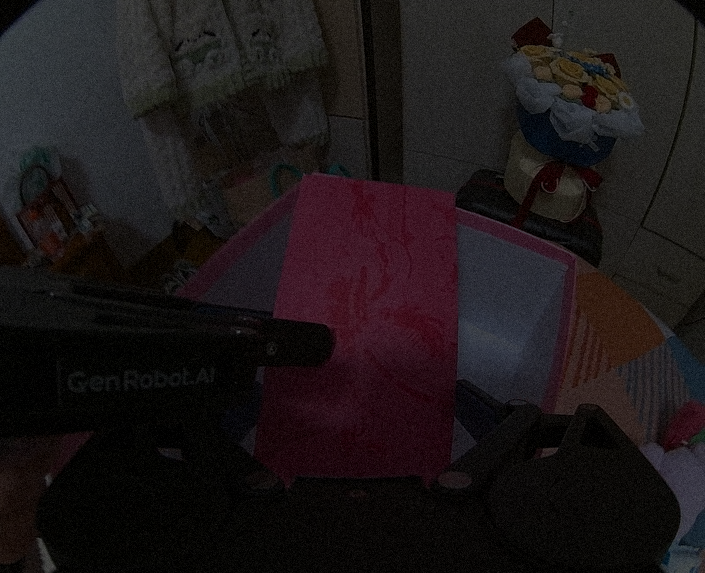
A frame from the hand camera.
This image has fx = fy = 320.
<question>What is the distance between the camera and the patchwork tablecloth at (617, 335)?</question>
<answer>267 millimeters</answer>
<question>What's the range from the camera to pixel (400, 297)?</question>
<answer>149 millimeters</answer>
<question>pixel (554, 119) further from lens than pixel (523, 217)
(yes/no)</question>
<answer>no</answer>
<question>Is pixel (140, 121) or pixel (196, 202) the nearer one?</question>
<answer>pixel (140, 121)</answer>
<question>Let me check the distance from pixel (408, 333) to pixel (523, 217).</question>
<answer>581 millimeters</answer>
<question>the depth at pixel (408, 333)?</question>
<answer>143 millimeters</answer>
